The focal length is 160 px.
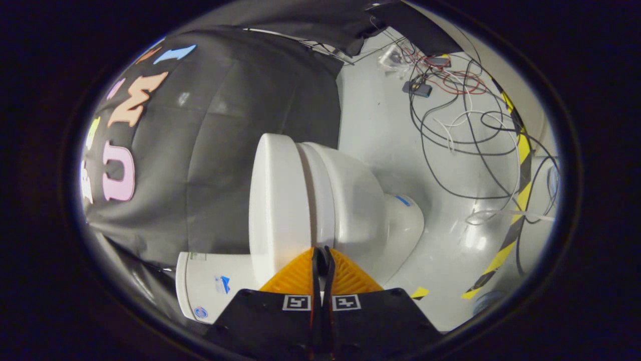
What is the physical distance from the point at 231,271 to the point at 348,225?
39.8 centimetres

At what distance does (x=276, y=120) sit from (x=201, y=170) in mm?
395

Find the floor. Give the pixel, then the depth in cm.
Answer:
(381,130), 59.8 cm

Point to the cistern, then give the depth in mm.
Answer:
(211, 289), 253 mm

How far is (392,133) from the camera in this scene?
552mm

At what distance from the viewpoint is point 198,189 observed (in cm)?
50.4

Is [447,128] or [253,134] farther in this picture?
[253,134]

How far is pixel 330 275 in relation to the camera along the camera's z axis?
0.10m

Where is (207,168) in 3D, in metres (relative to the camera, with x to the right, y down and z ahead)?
(-0.455, -0.081, 0.512)

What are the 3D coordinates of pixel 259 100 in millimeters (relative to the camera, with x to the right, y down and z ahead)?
(-283, -428, 570)

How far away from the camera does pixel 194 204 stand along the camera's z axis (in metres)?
0.50

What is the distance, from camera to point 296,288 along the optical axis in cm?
8.1

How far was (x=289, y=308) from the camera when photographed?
5.6 cm

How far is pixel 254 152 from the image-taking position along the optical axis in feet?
2.00

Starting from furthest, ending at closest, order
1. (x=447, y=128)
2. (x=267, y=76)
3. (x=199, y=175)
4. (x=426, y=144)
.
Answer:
(x=267, y=76) → (x=199, y=175) → (x=426, y=144) → (x=447, y=128)

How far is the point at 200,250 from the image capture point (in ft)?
1.68

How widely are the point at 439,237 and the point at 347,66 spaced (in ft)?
3.88

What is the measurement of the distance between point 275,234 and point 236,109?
2.141ft

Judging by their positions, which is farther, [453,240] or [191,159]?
[191,159]
